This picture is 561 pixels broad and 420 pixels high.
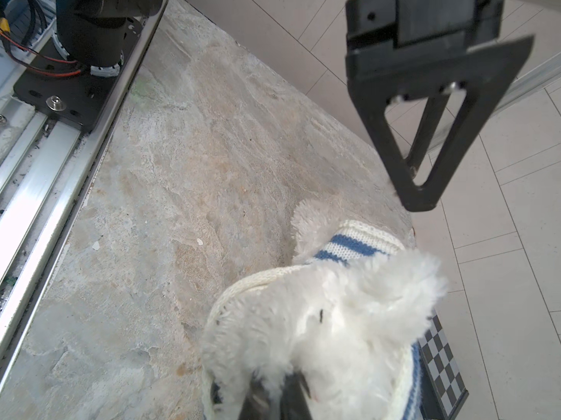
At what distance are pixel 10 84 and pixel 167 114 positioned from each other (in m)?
0.159

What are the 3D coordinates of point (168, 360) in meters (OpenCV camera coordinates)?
(-0.116, 0.147, 0.253)

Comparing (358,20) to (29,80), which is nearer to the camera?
(358,20)

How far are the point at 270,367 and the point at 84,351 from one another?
0.232 m

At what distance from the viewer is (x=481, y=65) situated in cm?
11.4

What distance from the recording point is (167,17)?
0.448 m

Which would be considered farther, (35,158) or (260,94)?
(260,94)

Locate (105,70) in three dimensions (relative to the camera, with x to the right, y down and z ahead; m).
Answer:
(-0.212, -0.156, 0.317)

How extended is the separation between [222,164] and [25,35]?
0.248m

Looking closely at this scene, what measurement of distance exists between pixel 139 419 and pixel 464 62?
0.331m

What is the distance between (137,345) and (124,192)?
15.9 centimetres

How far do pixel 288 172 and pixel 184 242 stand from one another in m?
0.244

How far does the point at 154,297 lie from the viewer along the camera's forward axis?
26.8cm

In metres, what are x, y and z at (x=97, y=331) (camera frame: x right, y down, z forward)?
(-0.172, 0.107, 0.227)

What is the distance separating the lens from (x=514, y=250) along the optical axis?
573 millimetres

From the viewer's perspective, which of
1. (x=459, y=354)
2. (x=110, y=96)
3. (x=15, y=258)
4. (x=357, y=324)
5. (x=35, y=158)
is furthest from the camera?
(x=459, y=354)

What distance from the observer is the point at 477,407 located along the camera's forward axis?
1.690 ft

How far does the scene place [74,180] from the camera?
265 millimetres

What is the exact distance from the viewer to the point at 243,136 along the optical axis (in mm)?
452

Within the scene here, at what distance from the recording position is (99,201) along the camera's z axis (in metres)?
0.273

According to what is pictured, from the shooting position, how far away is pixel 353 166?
653 millimetres

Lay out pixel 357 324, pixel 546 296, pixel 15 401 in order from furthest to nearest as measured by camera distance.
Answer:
pixel 546 296 → pixel 15 401 → pixel 357 324

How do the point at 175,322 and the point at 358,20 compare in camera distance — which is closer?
the point at 358,20
